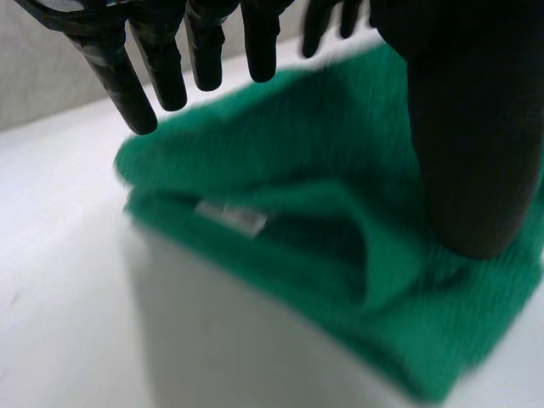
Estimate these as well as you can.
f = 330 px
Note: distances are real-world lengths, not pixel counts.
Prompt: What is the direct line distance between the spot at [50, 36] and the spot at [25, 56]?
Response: About 5.0 cm.

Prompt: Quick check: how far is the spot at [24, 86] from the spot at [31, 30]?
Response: About 8.7 cm.

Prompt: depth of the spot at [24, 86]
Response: The spot at [24, 86] sits about 54.1 cm away.

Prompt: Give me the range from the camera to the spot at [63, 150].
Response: Somewhere near 48.9 cm.

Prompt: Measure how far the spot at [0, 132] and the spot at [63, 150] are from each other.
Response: I get 16.0 cm.

